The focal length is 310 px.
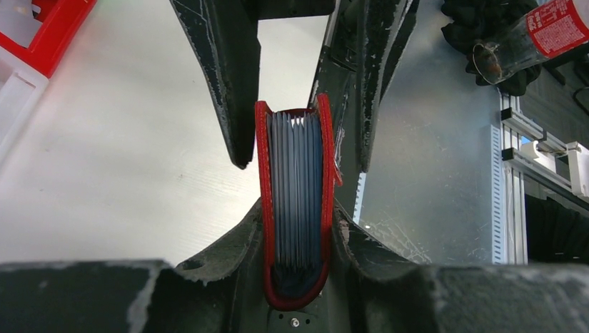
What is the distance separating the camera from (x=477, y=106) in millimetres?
720

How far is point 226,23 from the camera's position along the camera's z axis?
0.368ft

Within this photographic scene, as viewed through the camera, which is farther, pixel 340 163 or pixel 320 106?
pixel 340 163

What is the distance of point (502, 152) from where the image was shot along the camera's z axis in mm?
720

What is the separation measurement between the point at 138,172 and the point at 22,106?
0.123m

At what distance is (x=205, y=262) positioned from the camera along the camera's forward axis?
0.251 ft

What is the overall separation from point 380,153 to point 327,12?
42.1cm

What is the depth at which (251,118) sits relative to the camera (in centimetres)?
13.6

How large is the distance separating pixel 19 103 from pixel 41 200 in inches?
3.90

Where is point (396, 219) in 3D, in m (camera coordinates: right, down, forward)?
(0.176, 0.091, 0.526)

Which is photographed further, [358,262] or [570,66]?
[570,66]

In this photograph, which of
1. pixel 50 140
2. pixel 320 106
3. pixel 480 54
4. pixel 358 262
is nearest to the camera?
pixel 358 262

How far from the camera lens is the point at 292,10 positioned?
5.93 inches

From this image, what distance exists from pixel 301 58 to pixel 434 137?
31.8 cm

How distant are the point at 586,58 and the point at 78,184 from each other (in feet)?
16.087

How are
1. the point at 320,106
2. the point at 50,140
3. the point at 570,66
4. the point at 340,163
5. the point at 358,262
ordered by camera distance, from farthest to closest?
the point at 570,66 > the point at 340,163 > the point at 50,140 > the point at 320,106 > the point at 358,262

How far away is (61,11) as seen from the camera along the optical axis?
0.335 meters

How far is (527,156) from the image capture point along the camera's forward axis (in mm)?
721

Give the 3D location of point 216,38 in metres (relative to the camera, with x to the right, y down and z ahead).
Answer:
(-0.027, -0.044, 0.107)

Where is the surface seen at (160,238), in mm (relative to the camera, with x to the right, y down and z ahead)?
(-156, 85, 365)

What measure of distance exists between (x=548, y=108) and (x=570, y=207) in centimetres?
257.0

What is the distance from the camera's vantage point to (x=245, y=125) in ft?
0.426

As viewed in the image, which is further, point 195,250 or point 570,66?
point 570,66
